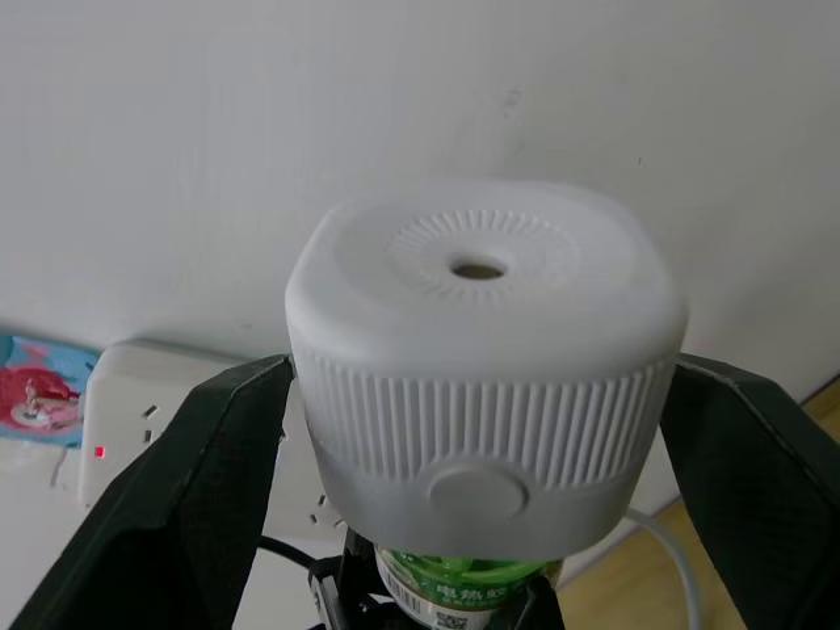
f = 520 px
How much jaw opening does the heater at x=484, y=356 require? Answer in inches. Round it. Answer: 2
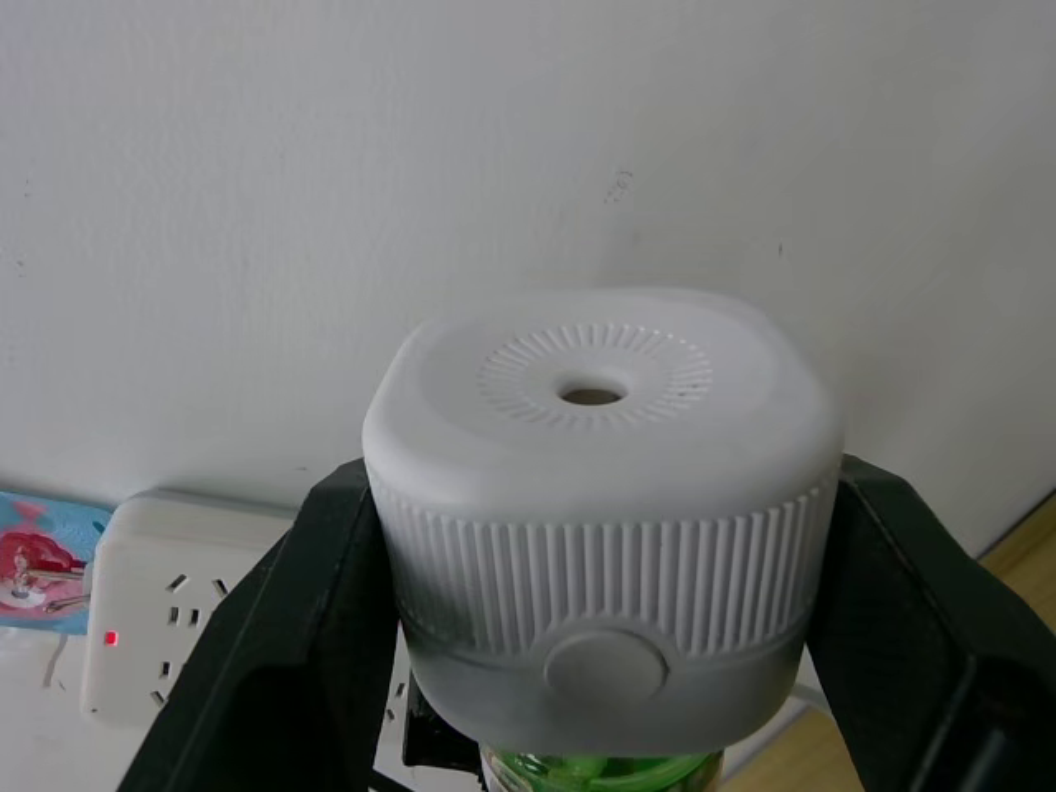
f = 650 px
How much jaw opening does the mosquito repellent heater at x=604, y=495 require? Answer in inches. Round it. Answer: 2
